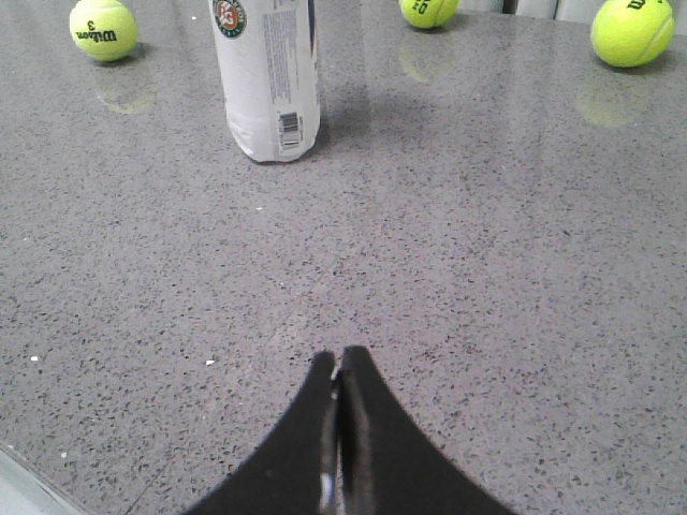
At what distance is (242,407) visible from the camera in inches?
10.47

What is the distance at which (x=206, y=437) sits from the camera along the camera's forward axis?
0.26 meters

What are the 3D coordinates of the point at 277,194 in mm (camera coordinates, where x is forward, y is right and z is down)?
(394, -47, -38)

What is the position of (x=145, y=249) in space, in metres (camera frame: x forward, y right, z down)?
(0.358, -0.131, 0.003)

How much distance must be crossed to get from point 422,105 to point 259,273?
23.8 cm

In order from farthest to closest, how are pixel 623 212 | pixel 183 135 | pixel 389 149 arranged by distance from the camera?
pixel 183 135, pixel 389 149, pixel 623 212

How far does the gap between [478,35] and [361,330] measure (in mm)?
421

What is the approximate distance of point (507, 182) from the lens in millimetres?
387

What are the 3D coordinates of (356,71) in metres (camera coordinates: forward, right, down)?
(0.537, 0.017, -0.176)

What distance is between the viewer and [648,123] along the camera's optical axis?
43.1cm

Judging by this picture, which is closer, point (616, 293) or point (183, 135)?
point (616, 293)

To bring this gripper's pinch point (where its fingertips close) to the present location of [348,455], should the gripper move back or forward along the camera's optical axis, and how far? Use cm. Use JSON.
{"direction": "back", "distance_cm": 2.1}

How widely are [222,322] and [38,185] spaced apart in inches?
8.86

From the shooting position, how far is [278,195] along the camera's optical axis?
39.2 centimetres

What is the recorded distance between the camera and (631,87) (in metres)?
0.48

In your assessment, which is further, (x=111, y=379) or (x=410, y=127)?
(x=410, y=127)

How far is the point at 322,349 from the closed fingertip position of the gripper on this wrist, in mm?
174

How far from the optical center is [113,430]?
26.1 centimetres

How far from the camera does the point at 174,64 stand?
22.62 inches

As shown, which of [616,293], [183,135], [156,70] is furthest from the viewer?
[156,70]

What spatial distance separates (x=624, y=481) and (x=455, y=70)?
1.322ft

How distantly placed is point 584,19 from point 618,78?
0.14 metres

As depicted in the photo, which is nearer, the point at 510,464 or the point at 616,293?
the point at 510,464

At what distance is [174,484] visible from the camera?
0.24 metres

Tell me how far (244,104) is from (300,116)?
1.70 inches

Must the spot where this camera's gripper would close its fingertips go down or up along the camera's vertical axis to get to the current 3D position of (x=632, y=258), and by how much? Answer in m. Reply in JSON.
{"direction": "up", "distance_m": 0.024}

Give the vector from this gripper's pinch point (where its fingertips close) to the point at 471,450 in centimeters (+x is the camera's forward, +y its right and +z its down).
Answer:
(12.6, 5.7, 6.1)
